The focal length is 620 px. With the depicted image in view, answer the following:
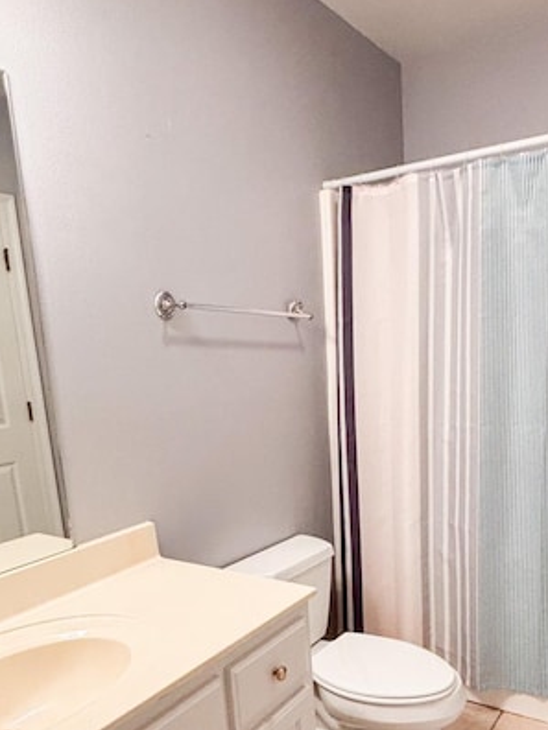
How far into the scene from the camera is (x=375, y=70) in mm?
2486

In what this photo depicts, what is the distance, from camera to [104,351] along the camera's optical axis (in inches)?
58.1

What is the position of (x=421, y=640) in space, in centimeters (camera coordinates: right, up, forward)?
(52, -97, 198)

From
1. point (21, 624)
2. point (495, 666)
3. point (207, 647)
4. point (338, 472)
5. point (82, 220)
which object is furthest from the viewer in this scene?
point (338, 472)

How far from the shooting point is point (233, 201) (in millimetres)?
1846

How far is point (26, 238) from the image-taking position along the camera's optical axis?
1361mm

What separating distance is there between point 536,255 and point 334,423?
83 centimetres

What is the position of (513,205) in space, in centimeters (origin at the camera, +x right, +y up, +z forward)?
(69, 43, 181)

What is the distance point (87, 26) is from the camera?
1.53m

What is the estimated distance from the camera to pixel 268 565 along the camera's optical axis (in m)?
1.73

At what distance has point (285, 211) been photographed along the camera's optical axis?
203 cm

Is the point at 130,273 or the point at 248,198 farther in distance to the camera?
the point at 248,198

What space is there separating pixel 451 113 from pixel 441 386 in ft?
3.81

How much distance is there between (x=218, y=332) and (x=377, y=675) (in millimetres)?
1034

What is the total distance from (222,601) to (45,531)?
1.37ft

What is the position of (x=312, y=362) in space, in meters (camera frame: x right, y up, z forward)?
(0.14, -0.01, 2.13)

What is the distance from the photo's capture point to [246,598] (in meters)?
1.19

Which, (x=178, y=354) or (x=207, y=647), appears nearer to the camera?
(x=207, y=647)

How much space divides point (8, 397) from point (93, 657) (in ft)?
1.79

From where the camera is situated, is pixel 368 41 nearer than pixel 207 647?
No

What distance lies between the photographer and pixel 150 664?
945 mm

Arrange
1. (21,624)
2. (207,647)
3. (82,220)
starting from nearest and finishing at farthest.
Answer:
(207,647), (21,624), (82,220)

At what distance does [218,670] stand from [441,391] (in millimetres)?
1235
